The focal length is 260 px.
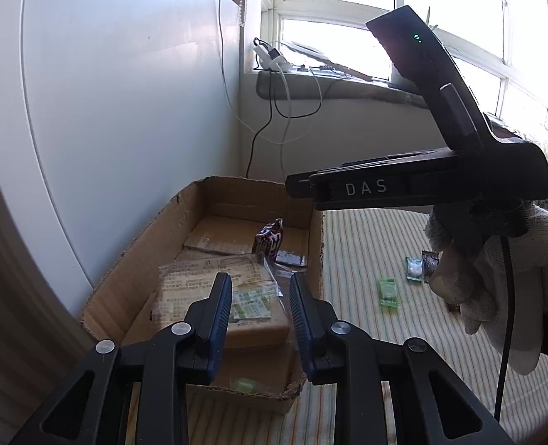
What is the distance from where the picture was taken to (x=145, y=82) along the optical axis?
0.227 metres

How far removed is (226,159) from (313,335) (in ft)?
1.861

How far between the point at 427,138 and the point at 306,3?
3.331 ft

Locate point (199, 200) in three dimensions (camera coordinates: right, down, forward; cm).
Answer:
(-10.3, -3.0, 34.3)

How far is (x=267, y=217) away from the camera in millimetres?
357

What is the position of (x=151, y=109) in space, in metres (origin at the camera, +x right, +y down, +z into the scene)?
(-0.142, -0.132, 0.254)

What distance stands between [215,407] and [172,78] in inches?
14.54

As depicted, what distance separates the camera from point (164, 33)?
0.761 feet

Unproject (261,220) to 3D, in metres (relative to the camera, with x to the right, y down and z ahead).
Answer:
(-0.018, -0.003, 0.360)

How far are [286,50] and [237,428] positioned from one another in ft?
4.151

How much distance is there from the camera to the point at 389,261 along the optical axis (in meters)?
0.312

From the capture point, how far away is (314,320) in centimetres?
8.6

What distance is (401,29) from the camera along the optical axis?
85 mm

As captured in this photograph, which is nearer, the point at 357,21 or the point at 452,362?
the point at 452,362

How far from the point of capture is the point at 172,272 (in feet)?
0.713

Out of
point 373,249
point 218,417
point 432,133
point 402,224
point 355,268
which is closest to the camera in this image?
point 218,417

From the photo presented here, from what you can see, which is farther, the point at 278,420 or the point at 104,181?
the point at 104,181

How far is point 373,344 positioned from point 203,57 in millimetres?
464

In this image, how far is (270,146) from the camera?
27.10 inches

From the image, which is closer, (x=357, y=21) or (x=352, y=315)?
(x=352, y=315)

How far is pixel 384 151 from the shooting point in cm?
67.1

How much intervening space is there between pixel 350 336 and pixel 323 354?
1.1 centimetres

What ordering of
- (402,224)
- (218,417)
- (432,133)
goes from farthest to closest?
1. (432,133)
2. (402,224)
3. (218,417)
